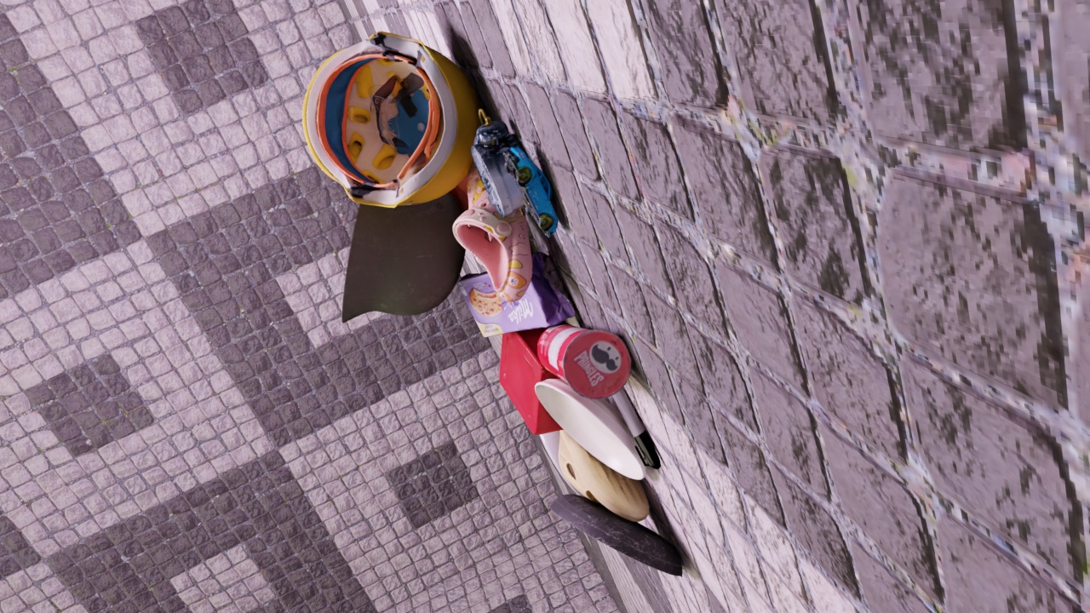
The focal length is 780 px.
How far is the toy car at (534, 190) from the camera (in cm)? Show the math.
Edges: (511, 146), (556, 231)
Physical span ~ 10.2 cm
Span in pixels = sqrt((556 - 511)**2 + (231 - 146)**2) = 96 px
Distance = focal length * physical span / span in pixels = 780 * 10.2 / 96 = 82.9 cm
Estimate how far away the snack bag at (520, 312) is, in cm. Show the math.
Edges: (478, 326), (567, 298)
Physical span ~ 12.8 cm
Span in pixels = sqrt((567 - 478)**2 + (326 - 298)**2) = 93 px
Distance = focal length * physical span / span in pixels = 780 * 12.8 / 93 = 107.4 cm
